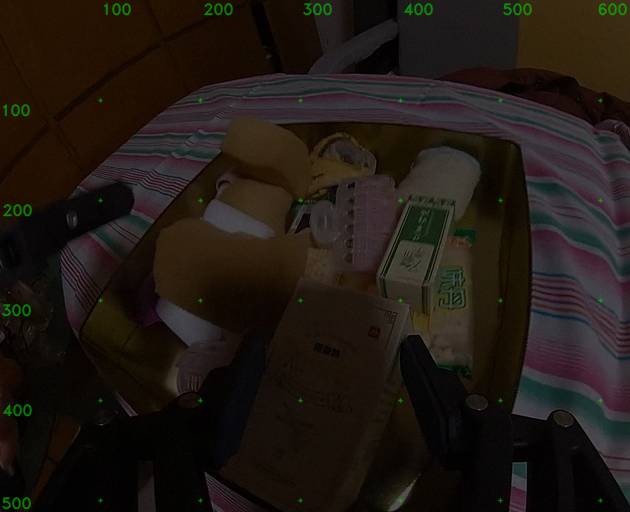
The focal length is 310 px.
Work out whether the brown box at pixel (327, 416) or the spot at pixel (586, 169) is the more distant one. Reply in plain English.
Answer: The spot at pixel (586, 169) is further.
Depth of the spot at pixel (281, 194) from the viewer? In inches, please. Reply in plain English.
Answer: 9.2 inches, roughly.
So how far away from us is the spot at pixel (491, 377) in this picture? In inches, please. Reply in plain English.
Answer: It's 5.8 inches away.
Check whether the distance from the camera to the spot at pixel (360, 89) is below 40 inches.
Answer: yes
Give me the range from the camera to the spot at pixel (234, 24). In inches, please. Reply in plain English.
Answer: Roughly 32.1 inches.
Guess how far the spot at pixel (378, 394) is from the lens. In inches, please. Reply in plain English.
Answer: Its depth is about 4.0 inches.
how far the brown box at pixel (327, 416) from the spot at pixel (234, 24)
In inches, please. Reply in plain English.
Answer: Roughly 44.8 inches in a straight line.
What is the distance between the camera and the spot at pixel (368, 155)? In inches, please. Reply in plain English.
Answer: The depth is 10.2 inches.
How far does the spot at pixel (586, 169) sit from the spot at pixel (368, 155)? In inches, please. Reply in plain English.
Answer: approx 9.5 inches
